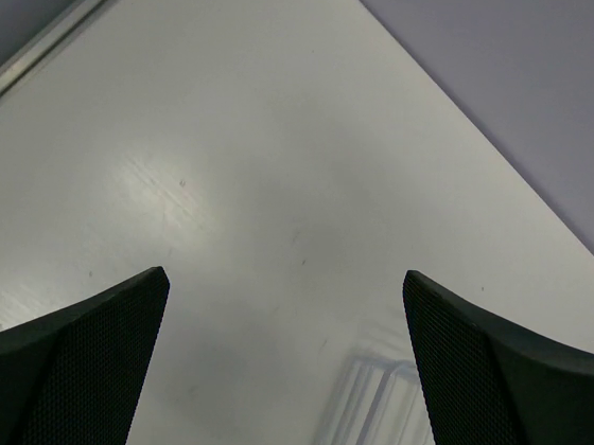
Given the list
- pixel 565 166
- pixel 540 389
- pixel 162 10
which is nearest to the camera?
pixel 540 389

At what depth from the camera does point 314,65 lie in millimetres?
440

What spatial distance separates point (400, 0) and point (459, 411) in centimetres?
43.6

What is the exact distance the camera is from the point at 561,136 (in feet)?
1.413

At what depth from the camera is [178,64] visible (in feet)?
1.312

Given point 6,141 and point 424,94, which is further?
point 424,94

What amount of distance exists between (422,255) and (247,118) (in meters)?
0.241

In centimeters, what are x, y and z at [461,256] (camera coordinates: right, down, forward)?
(19.1, 4.0, 47.8)

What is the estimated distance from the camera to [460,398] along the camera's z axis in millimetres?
94

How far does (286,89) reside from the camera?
0.429 metres

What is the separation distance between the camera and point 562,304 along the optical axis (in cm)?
51.7

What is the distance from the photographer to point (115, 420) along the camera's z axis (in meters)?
0.110

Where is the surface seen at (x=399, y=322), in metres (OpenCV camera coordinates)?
(0.111, 0.109, 0.449)

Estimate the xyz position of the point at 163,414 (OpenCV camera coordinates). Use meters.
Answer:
(-0.121, 0.175, 0.374)

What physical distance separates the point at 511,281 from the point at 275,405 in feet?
1.034

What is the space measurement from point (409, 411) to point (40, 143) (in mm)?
451

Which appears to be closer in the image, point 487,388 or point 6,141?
point 487,388

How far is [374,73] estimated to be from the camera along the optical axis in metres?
0.460

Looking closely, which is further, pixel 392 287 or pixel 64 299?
pixel 392 287

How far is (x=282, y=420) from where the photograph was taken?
1.327 ft

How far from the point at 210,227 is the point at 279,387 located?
0.560ft

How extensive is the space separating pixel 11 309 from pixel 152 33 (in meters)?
0.278

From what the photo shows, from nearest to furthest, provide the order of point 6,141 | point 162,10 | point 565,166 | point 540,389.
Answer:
point 540,389
point 6,141
point 162,10
point 565,166
